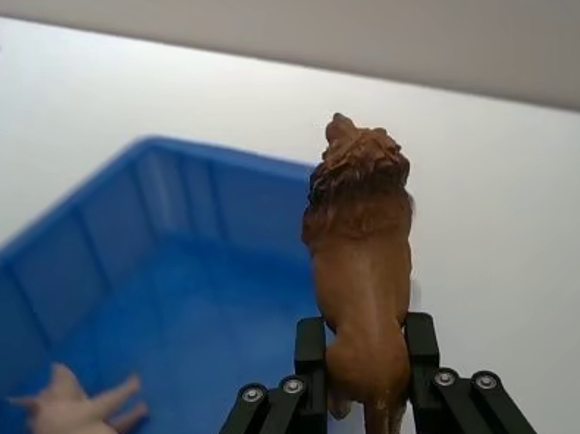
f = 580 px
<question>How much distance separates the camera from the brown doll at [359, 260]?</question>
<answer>Approx. 16.3 centimetres</answer>
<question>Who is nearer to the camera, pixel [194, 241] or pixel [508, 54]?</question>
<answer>Pixel [194, 241]</answer>
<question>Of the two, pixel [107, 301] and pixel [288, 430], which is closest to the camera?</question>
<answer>Pixel [288, 430]</answer>
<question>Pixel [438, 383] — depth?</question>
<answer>Approx. 14.6 centimetres</answer>
